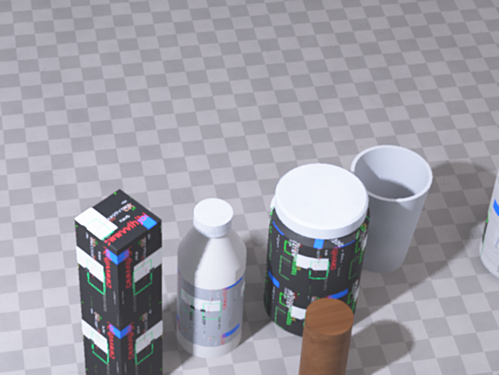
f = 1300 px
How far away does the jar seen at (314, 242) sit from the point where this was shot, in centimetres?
102.2 centimetres.
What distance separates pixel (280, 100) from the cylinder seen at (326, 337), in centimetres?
38.1 centimetres.
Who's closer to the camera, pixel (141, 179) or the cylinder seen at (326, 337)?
The cylinder seen at (326, 337).
